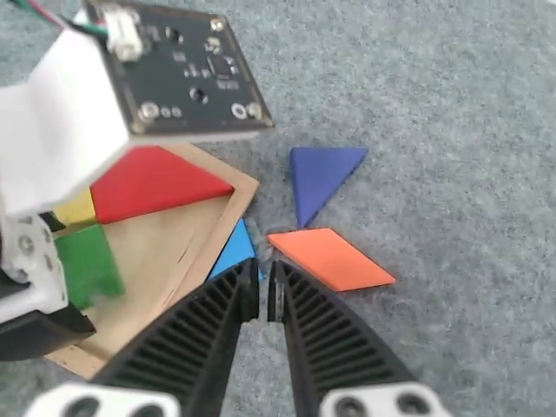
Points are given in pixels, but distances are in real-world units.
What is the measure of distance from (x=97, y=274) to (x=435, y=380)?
181 millimetres

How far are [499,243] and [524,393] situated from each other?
0.085 meters

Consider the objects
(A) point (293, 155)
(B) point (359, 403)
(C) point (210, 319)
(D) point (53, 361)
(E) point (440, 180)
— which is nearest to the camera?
(B) point (359, 403)

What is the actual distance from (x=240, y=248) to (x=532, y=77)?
0.253 meters

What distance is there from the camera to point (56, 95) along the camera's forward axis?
97mm

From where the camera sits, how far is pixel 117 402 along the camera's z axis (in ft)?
0.231

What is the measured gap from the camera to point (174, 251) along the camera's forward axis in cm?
20.3

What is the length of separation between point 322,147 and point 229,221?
2.99 inches

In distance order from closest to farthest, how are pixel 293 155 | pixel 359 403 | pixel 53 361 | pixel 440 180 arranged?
pixel 359 403 < pixel 53 361 < pixel 293 155 < pixel 440 180

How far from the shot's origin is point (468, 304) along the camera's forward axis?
227mm

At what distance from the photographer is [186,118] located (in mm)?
93

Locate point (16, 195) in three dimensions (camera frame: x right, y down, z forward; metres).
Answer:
(-0.070, -0.003, 0.103)

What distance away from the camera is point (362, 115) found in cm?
25.3

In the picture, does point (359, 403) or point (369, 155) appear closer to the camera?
point (359, 403)

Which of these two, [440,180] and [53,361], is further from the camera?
[440,180]

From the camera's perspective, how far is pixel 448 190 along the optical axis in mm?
248

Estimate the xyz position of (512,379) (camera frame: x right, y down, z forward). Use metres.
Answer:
(0.126, 0.095, 0.218)

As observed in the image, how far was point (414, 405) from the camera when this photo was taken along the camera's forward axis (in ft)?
0.244

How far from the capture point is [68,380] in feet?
0.588

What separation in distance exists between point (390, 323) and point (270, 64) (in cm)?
17.2

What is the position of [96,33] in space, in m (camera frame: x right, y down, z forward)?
(-0.043, -0.040, 0.090)

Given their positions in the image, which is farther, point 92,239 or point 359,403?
point 92,239

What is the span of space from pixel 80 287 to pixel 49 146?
0.349ft
